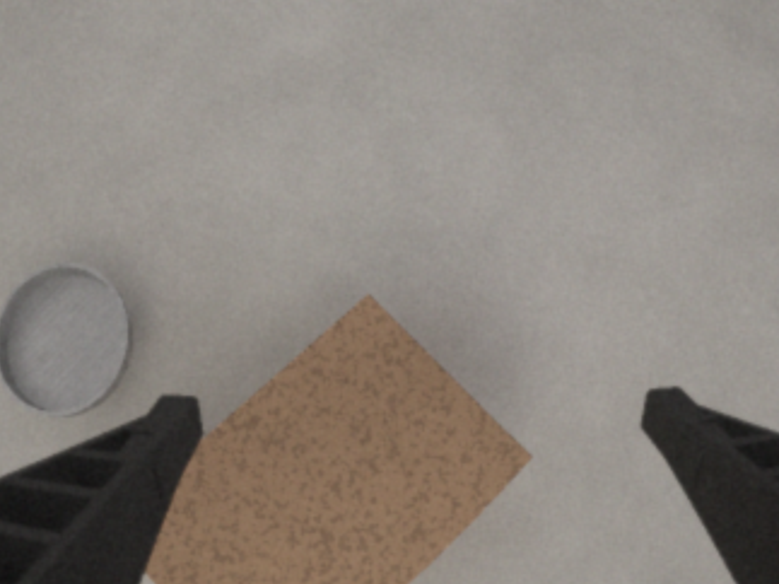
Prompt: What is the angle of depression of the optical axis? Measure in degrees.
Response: 71°.

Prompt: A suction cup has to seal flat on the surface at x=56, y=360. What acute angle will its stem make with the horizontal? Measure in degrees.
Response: 90°.

